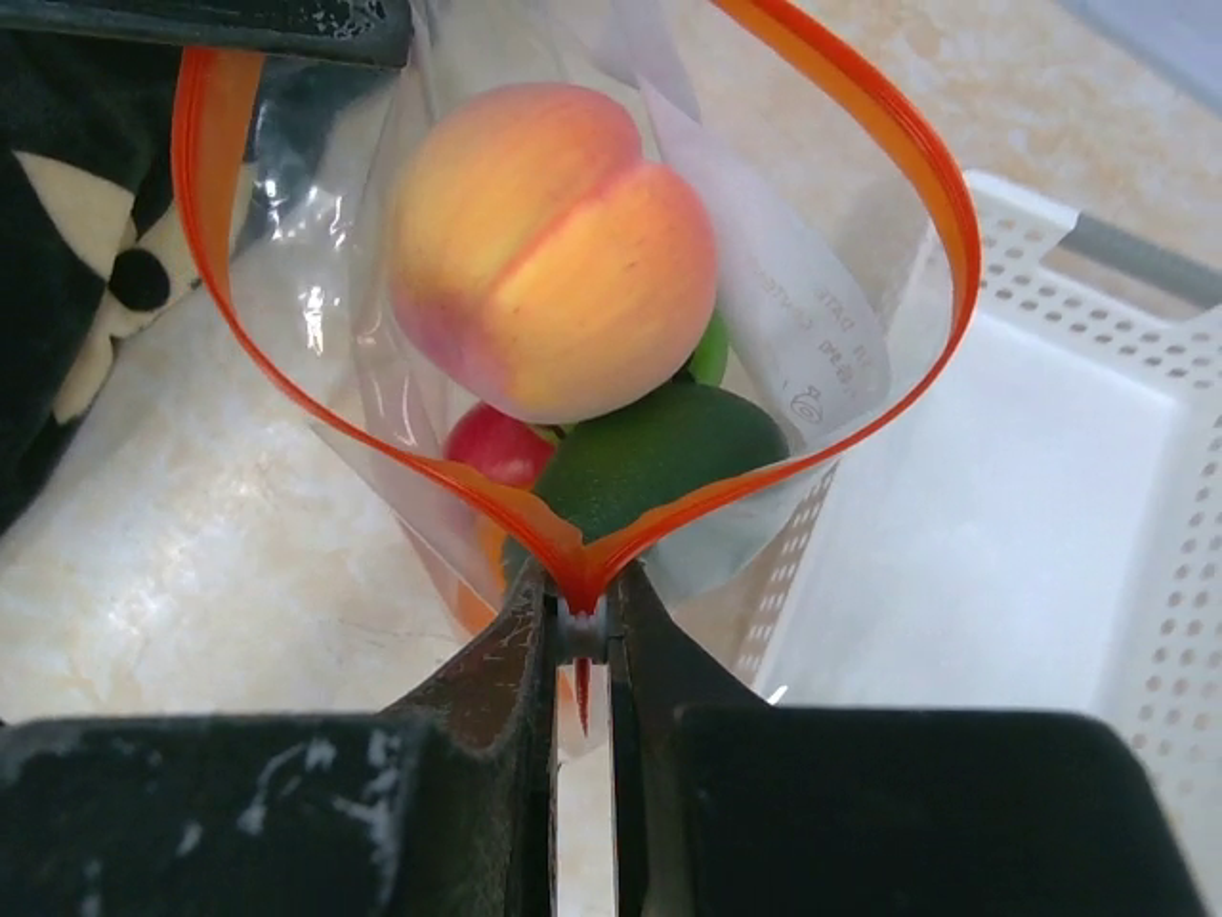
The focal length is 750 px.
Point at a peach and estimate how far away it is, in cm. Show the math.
Pixel: (554, 256)
Opposite edges: (436, 128), (653, 387)
Apparent span = sqrt((653 - 436)^2 + (387 - 128)^2) = 338 px
Real span: about 7.7 cm
Depth = focal length * real span / apparent span = 750 * 7.7 / 338 = 17.1 cm
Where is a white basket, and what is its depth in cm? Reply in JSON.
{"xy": [1016, 549], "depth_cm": 39.7}
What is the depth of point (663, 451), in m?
0.176
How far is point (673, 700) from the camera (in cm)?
7.9
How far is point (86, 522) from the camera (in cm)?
37.1
